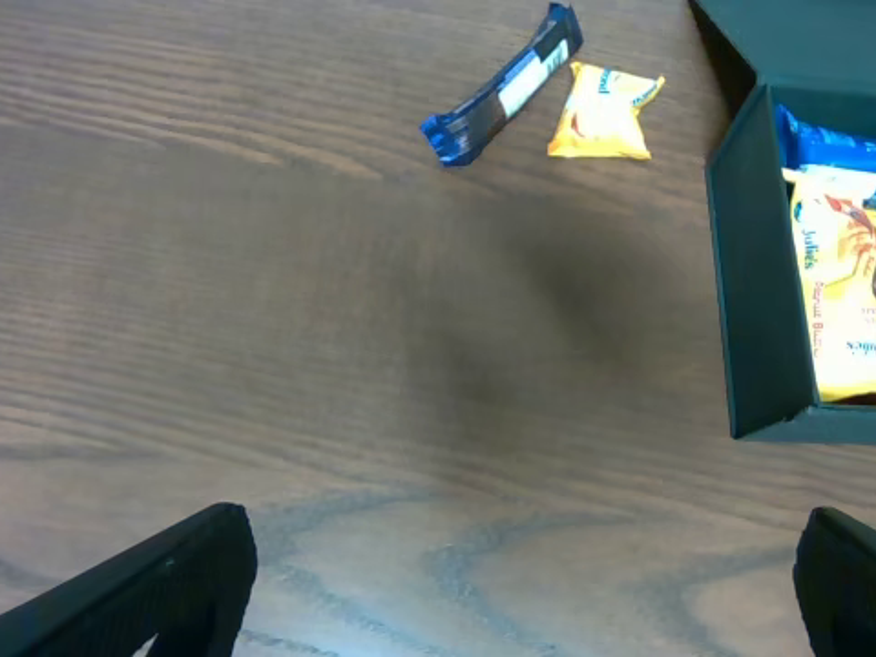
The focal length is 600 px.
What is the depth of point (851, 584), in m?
0.08
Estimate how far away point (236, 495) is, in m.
0.30
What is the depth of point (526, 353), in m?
0.34
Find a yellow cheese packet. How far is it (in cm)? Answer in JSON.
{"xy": [599, 130], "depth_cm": 36.5}
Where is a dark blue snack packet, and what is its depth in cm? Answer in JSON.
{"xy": [457, 130], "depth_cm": 35.4}
